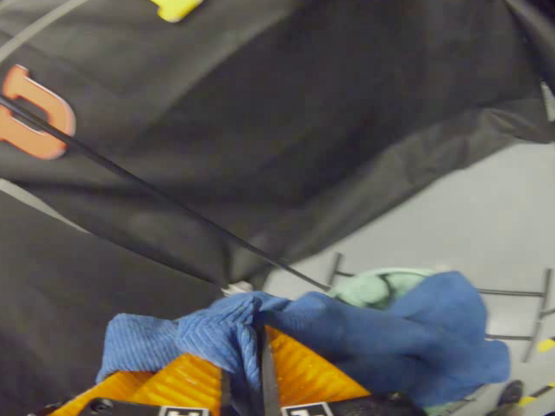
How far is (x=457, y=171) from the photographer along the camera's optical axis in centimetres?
84.9

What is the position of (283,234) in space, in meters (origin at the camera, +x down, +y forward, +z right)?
(0.111, 1.019, 0.025)

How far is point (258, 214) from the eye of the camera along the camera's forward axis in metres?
0.858

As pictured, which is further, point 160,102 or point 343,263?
point 343,263

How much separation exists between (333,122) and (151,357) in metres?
0.702

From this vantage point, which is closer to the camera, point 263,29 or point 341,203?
point 263,29

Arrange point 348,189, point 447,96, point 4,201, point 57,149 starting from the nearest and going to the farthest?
1. point 4,201
2. point 57,149
3. point 447,96
4. point 348,189

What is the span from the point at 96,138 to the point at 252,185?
1.424 ft

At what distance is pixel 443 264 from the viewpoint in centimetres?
76.1

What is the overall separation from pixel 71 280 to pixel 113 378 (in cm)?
74.9

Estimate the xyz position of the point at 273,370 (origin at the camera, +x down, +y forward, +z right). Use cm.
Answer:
(7.3, 9.2, 0.1)

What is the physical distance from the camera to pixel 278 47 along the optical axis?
0.475 metres

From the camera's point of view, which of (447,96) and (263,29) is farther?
(447,96)

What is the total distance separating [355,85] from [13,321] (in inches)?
45.43

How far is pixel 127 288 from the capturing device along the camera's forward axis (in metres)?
0.737

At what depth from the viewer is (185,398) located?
0.236ft

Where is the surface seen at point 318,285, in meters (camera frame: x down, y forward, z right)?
(0.336, 1.028, 0.165)

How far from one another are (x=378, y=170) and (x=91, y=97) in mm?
889

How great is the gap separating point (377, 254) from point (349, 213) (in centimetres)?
20.1

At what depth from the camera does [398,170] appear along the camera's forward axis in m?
0.919

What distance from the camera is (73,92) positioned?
0.426m

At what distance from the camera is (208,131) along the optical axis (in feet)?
1.946

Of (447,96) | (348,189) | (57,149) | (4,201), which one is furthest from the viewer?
(348,189)
